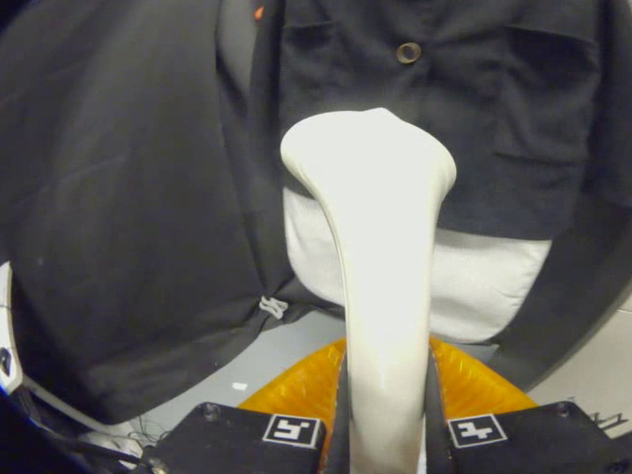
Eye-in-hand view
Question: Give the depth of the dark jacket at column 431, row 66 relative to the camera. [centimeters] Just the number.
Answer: 22.4

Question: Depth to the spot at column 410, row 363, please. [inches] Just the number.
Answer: 4.1

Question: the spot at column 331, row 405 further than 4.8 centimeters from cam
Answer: Yes.

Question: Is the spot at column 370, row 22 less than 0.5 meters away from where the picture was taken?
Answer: Yes.

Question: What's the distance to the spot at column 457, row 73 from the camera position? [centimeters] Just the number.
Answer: 21.7

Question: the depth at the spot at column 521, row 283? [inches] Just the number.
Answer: 10.8

